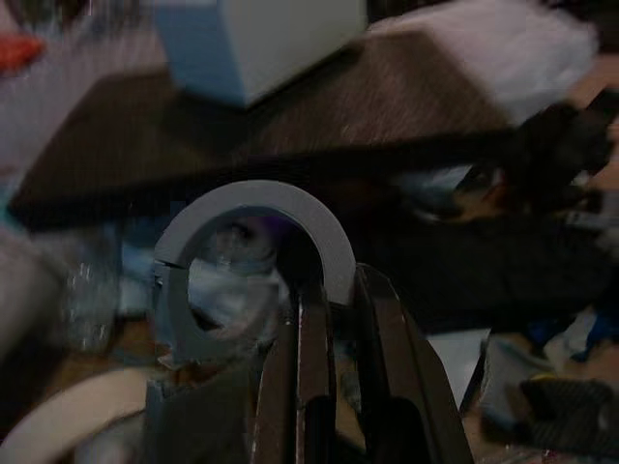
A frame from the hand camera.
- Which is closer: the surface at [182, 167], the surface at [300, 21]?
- the surface at [182, 167]
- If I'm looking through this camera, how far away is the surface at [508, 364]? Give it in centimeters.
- approximately 21.8 centimetres
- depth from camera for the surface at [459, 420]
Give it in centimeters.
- approximately 6.2 centimetres
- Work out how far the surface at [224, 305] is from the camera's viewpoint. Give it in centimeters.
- approximately 20.6 centimetres
